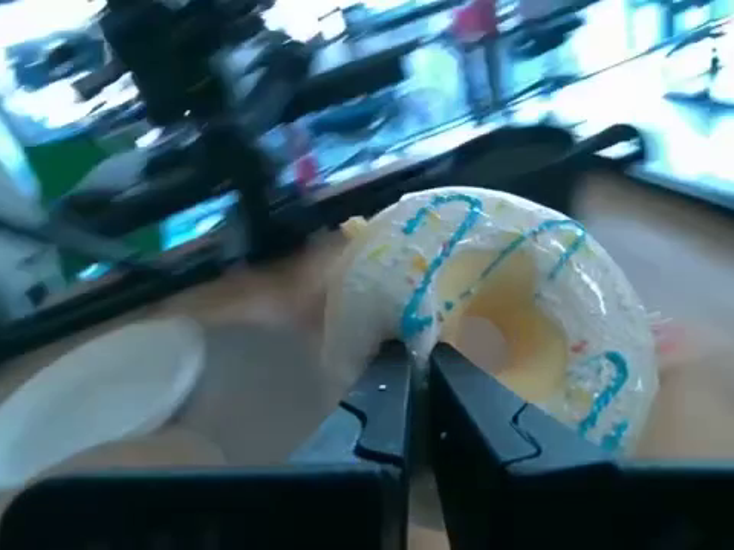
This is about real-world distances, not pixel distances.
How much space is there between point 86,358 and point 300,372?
0.244 meters

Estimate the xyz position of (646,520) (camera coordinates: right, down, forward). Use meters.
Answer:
(0.020, 0.018, 0.035)

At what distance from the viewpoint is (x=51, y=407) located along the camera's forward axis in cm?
45.7

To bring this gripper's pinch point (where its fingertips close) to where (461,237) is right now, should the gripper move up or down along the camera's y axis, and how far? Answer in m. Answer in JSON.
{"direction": "up", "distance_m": 0.028}

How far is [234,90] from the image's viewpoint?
0.486 m

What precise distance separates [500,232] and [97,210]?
31.59 inches

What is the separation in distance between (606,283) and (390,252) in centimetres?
5.4

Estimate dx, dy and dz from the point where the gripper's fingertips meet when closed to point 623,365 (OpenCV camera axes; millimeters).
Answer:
(47, 2, 4)

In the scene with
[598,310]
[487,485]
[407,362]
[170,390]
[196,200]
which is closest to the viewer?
[487,485]

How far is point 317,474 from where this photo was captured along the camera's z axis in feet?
0.115

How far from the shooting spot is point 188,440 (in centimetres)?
32.7

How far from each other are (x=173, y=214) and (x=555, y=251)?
78.5 centimetres

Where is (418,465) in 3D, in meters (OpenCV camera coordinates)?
(0.010, 0.037, 0.096)

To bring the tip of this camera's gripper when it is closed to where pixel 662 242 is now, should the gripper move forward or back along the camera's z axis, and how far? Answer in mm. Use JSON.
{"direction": "forward", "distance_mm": 296}

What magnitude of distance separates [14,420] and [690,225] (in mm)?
610

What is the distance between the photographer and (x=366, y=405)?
0.073 m

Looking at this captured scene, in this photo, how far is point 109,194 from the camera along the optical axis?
0.802 meters

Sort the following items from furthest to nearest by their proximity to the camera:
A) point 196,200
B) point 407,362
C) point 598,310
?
point 196,200
point 598,310
point 407,362

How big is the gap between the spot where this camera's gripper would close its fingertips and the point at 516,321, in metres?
0.028

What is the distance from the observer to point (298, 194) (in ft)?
2.082

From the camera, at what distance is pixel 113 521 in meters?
0.035

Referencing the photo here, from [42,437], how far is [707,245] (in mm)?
570

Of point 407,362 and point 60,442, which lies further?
point 60,442

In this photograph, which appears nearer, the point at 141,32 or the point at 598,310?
the point at 598,310

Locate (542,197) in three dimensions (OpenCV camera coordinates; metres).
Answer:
(0.130, -0.057, 0.367)

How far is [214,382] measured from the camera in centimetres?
42.7
